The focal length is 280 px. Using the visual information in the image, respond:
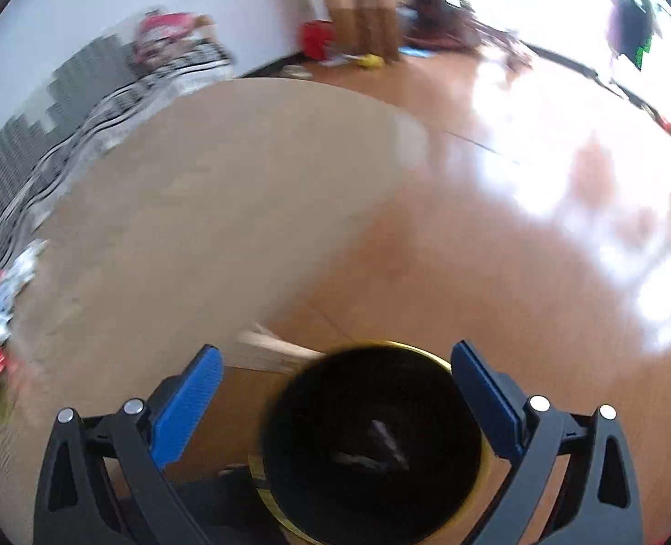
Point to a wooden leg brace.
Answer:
[272,349]

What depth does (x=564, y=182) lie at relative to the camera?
2.263ft

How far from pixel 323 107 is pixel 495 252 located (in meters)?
0.557

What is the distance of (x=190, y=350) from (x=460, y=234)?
0.671 metres

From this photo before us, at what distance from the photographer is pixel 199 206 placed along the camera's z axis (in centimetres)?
19.2

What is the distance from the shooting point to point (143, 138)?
33.8cm

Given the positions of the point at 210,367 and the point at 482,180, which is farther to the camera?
the point at 482,180

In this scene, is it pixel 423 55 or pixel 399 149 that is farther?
pixel 423 55

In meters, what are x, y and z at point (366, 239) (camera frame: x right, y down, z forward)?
(0.078, -0.083, 0.703)

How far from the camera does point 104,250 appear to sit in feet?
0.642

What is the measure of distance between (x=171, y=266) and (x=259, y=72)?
2.102 meters

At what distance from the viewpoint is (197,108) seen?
0.338 metres

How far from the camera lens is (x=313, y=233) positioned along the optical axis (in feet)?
0.511

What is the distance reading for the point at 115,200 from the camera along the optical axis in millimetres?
242

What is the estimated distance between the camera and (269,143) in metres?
0.220

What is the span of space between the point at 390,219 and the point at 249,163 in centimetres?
56.0

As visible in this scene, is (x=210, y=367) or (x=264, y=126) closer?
(x=210, y=367)

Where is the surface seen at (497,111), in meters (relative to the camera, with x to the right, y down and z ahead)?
(0.734, -0.728, 0.972)
